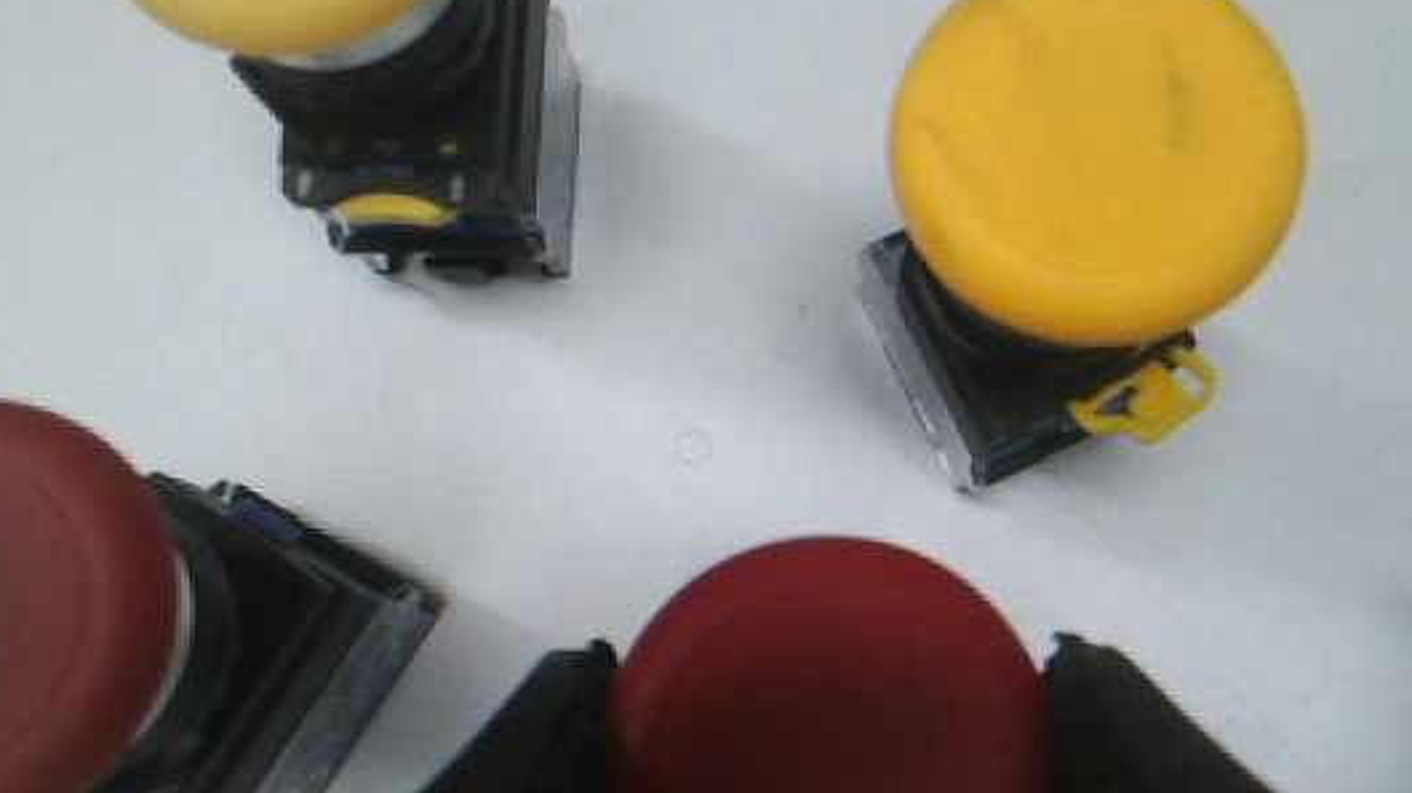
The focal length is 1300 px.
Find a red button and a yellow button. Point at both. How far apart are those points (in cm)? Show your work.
Red button: at (834, 722), depth ≈ 10.9 cm
Yellow button: at (1101, 134), depth ≈ 12.0 cm
Difference in the image plane ≈ 5.7 cm
Depth difference = 12.0 - 10.9 = 1.1 cm
Total distance = sqrt(difference in the image plane^2 + depth difference^2) = sqrt(5.7^2 + 1.1^2) = 5.8 cm
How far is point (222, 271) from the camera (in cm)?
19.7
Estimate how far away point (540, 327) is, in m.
0.195
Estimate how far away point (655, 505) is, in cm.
18.8
